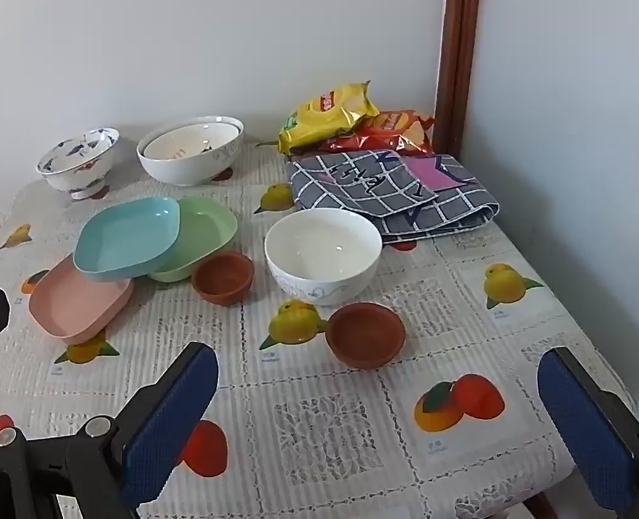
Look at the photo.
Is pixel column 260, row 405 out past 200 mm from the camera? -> yep
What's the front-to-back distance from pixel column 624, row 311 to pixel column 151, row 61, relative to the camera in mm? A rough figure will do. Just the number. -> 217
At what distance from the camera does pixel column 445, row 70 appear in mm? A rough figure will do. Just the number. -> 707
